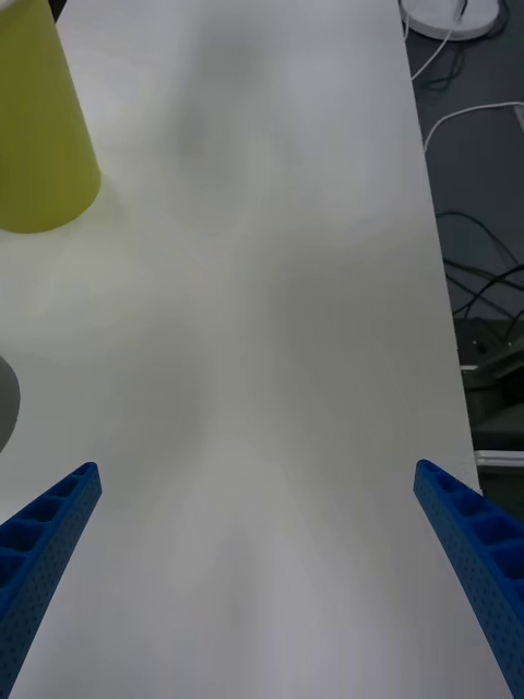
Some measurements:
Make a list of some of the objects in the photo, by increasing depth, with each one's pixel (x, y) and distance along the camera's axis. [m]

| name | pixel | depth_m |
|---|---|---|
| yellow-green cup | [49, 172] | 0.472 |
| black cable | [485, 274] | 1.408 |
| black cable | [497, 241] | 1.470 |
| black cable | [441, 83] | 1.872 |

